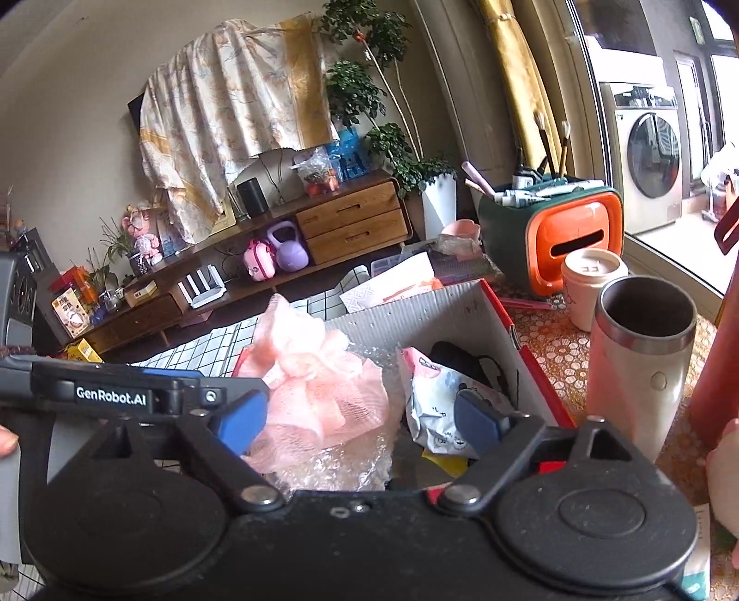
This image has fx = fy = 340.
**In terms of distance from the camera, does the point at (205, 460) exceed the point at (557, 191)? (Y/N)**
N

**Between the point at (505, 450) and the point at (294, 419), how far is it? Answer in millimetres.**
153 mm

**Determine whether the point at (505, 450) is located at a distance greater than 30 mm from the camera. (Y/N)**
Y

**Distance between the point at (557, 191) and the point at (205, 460) please
Answer in millimetres.**
448 mm

**I want to know how far the point at (511, 445) is from the camera. Answer in millimetres.**
73 mm

